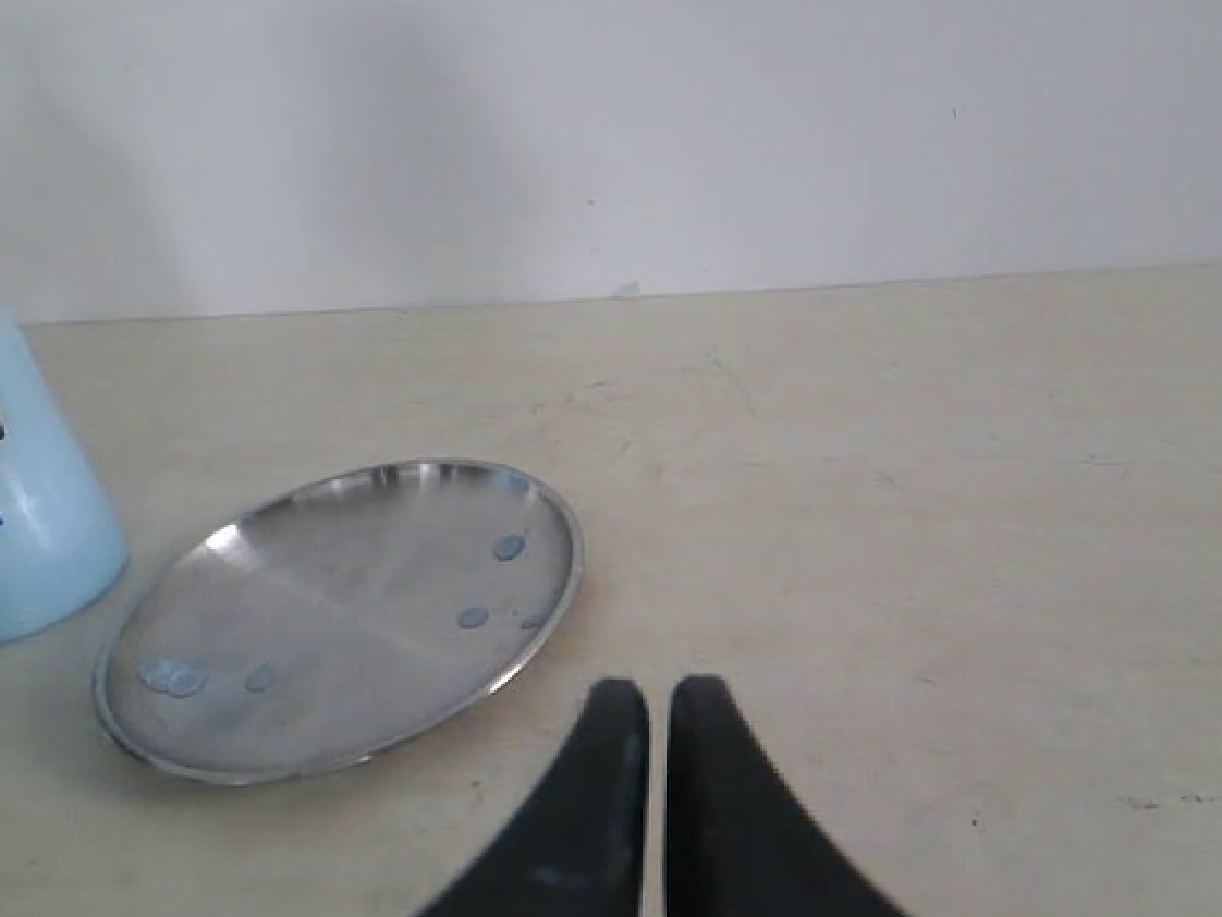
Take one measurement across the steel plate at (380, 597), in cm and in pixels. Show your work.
Real size ≈ 19.9 cm
Opposite edges: (113, 733), (566, 506)
Size in pixels = √((566 − 113)² + (733 − 506)²) = 507 px
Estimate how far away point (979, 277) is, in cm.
66.0
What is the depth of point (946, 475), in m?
0.488
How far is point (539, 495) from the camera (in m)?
0.502
